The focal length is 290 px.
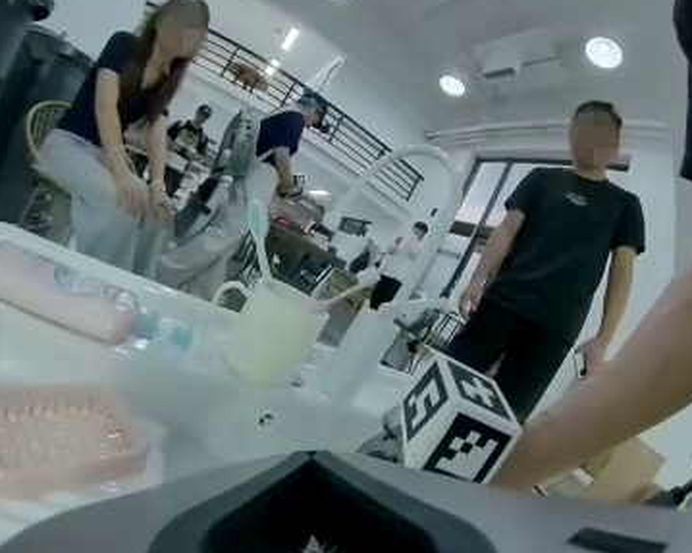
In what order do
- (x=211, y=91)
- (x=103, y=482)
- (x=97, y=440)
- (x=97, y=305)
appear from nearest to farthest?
1. (x=103, y=482)
2. (x=97, y=440)
3. (x=97, y=305)
4. (x=211, y=91)

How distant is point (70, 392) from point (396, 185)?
824.7 centimetres

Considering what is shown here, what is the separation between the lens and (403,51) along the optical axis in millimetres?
6012

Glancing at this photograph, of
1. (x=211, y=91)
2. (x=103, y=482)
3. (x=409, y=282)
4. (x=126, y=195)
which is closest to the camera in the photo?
(x=103, y=482)

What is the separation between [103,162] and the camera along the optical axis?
733 mm

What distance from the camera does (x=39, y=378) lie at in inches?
5.84

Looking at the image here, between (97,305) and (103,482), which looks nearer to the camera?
(103,482)

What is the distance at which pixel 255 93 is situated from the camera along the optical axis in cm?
578.9

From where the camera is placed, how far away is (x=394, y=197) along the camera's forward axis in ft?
25.716

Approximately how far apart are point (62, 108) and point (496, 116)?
779.2 centimetres

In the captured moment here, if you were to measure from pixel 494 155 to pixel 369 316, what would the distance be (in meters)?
7.974

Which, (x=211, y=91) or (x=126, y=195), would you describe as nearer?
(x=126, y=195)

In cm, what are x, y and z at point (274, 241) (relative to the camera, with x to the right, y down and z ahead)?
(-49.3, -25.0, 200.0)

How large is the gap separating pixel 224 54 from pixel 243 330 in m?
7.403

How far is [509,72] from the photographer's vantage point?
4.316 m

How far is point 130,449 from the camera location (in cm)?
15.1

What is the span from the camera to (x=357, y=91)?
21.780 ft

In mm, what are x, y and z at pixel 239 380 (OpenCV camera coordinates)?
(-101, 99, 254)

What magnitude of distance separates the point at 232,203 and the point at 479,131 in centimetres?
696.0

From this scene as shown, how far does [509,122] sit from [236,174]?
665.7 centimetres

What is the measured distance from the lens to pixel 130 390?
194 mm

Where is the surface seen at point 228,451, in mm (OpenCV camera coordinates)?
(-111, 170, 236)
